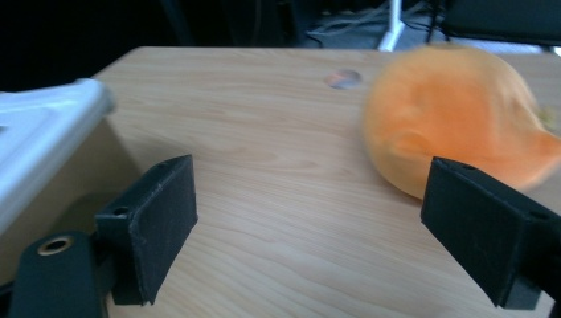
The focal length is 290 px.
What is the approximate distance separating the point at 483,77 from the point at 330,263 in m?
0.170

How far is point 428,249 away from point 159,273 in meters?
0.207

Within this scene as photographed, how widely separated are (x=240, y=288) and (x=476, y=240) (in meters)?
0.193

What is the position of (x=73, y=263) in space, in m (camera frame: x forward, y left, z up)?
(0.055, 0.040, -0.020)

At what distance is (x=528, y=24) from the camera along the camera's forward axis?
0.731 m

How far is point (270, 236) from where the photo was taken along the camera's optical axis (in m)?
0.256

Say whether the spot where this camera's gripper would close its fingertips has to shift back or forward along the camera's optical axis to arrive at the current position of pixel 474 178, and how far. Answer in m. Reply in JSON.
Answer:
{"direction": "back", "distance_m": 0.032}

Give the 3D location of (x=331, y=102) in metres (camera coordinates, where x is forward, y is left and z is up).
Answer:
(0.375, -0.067, 0.073)

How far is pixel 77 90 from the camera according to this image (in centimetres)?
23.8

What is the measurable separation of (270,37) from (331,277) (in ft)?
5.097

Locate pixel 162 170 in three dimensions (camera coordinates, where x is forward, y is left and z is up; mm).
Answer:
(86, 35, -3)

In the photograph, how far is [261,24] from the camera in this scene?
1528mm

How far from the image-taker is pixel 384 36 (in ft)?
5.501

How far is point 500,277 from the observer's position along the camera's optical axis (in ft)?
0.224

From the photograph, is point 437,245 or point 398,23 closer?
point 437,245

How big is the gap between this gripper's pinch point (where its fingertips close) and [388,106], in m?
0.134

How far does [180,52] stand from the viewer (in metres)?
0.623

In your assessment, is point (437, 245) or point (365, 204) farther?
point (365, 204)

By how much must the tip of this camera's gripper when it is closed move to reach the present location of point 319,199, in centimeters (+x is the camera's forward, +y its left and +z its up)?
(16.0, -2.8, -3.2)

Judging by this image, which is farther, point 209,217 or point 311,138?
point 311,138

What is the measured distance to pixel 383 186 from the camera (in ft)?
0.875

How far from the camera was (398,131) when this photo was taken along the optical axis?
7.84 inches

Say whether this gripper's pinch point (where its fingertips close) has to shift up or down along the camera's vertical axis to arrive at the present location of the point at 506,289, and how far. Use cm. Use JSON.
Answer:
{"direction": "down", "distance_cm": 2.4}

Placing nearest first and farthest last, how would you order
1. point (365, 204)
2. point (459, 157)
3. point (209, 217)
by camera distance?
point (459, 157) → point (365, 204) → point (209, 217)

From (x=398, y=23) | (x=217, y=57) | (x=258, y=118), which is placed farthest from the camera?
(x=398, y=23)

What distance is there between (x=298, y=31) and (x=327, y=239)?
1.627 m

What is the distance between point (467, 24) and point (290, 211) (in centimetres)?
85.6
